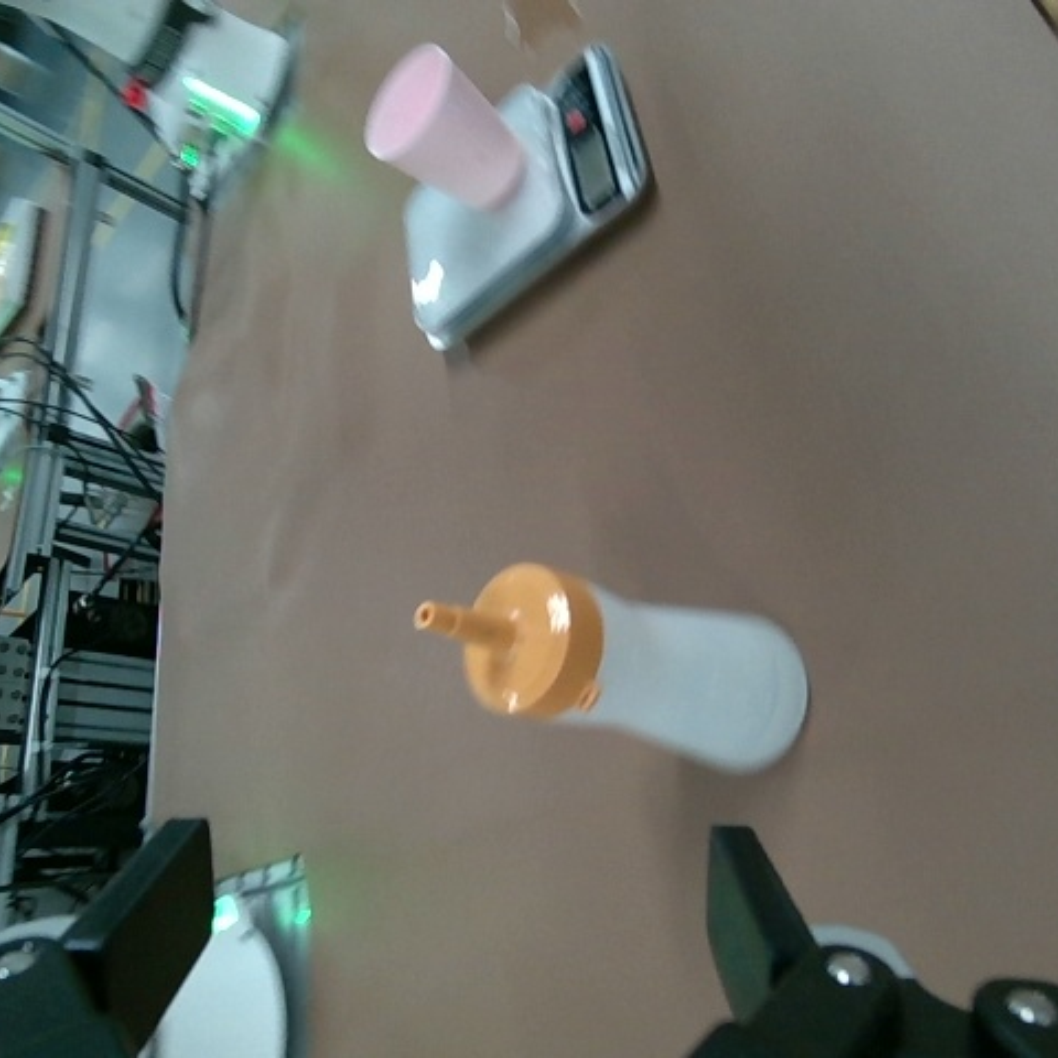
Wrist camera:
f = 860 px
Does a 2 inches opening suffice to grasp the pink cup at 433,122 across its width? -> no
how far away is the pink cup at 433,122 from the bottle at 706,684
Roughly is fine. Spell it out. -> fifteen inches
Determine the length of the pink cup at 433,122. Roughly is fine. Spell it out. -> four inches
What's the camera's distance to the pink cup at 433,122? Roughly is fine. Spell it out. -> twenty inches
Depth to the bottle at 706,684, please. Roughly is fine. Spell it out. -> thirteen inches
